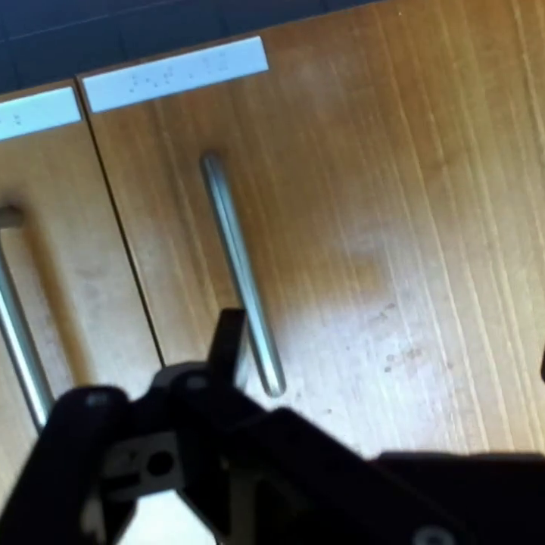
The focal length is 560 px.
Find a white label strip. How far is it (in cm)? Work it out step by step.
Position in the image: (135, 84)
Edge pixels: (87, 96), (264, 52)
Span in the image = √((264 − 87)² + (96 − 52)²) = 182 px
Physical span ≈ 7.6 cm
Distance = focal length × physical span ÷ span in the image = 560 × 7.6 ÷ 182 = 23.4 cm
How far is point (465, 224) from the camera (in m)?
0.248
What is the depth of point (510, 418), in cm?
25.8
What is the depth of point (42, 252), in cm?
23.9
